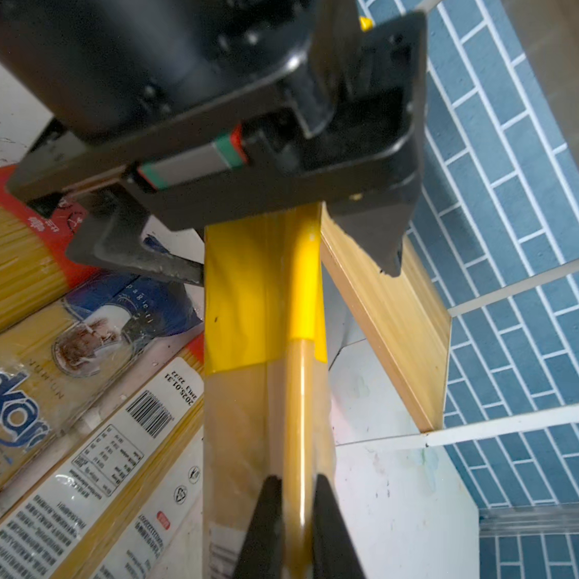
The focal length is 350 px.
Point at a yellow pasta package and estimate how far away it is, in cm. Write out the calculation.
Pixel: (78, 536)
Edges: (64, 459), (158, 556)
Size in the image = sqrt((158 - 64)^2 + (556 - 459)^2) = 135 px
Physical size: about 8.0 cm
Depth = focal length * physical size / size in the image = 350 * 8.0 / 135 = 20.7 cm
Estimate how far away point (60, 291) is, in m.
0.24
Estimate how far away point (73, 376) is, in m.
0.22
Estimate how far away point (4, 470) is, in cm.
17.7
